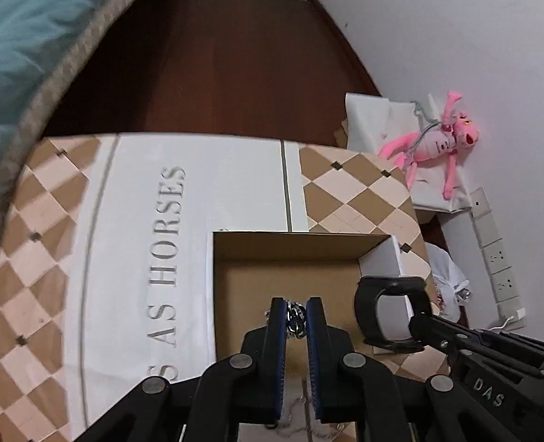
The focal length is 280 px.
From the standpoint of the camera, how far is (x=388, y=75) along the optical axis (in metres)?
1.076

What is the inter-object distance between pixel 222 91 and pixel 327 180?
883mm

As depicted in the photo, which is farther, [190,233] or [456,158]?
[456,158]

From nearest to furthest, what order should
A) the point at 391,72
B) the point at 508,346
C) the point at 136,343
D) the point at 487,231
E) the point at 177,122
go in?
the point at 508,346
the point at 136,343
the point at 487,231
the point at 177,122
the point at 391,72

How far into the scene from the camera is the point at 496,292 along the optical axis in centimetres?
62.7

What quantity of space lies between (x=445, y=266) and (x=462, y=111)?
0.499 metres

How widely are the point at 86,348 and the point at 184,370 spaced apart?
105mm

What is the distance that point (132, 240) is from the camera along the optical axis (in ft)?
0.911

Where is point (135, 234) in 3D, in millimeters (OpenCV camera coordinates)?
(-148, 13, 281)

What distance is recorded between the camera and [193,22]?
1.303 meters

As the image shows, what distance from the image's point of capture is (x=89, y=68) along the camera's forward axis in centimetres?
98.6

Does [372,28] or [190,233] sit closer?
[190,233]

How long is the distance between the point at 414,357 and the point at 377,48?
134.8 cm

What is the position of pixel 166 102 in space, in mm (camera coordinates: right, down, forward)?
(-414, -455, 974)

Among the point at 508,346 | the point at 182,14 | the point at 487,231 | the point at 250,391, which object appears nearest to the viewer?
the point at 250,391

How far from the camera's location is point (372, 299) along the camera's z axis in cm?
15.8

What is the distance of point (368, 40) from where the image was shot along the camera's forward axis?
1181 mm

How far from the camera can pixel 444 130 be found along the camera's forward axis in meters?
0.718

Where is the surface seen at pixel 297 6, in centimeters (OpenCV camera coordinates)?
(15.7, -164.7, 170.7)

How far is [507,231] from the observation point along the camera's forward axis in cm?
59.7

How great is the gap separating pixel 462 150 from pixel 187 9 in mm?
1740

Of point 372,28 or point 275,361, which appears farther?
point 372,28

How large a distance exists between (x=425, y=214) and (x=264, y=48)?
1.132 metres
